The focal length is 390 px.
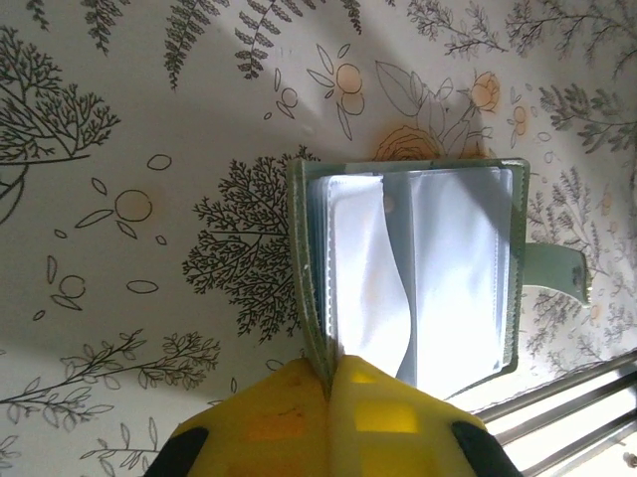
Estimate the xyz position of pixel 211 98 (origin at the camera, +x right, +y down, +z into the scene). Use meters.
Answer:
(-0.032, -0.041, 0.112)

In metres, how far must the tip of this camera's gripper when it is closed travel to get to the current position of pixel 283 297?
0.04

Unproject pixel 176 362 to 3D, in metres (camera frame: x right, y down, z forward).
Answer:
(-0.043, 0.037, 0.115)

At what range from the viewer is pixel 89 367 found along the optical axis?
4.06 inches

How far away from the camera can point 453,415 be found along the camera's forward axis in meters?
0.07

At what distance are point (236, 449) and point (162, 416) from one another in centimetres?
6.7

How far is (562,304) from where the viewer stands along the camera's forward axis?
220 millimetres

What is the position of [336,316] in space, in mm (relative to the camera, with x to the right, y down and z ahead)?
(4, 23, 113)

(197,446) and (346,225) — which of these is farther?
(346,225)

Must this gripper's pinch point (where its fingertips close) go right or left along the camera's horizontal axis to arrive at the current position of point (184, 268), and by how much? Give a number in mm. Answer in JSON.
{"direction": "left", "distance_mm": 42}

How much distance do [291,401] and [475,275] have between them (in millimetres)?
116

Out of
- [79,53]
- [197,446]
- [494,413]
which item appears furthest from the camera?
[494,413]

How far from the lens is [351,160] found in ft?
0.45

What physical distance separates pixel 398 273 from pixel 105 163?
9.8 cm

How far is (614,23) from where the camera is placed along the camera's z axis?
0.22 metres

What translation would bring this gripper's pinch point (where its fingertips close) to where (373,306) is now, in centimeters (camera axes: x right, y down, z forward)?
(1.5, -1.2, 3.4)

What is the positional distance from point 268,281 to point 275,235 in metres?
0.01

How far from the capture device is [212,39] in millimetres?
110

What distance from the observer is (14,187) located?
0.299 feet

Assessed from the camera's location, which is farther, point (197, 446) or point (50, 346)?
point (50, 346)

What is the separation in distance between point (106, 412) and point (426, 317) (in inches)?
4.36

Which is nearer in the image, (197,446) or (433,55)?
(197,446)

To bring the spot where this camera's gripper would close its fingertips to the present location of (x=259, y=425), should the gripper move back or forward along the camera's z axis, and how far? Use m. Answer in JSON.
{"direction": "back", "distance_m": 0.024}

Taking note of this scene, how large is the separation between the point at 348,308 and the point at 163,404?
62mm

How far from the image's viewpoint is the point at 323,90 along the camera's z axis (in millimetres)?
130

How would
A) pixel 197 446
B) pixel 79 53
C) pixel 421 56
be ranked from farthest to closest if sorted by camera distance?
pixel 421 56 → pixel 79 53 → pixel 197 446

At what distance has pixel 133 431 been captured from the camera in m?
0.11
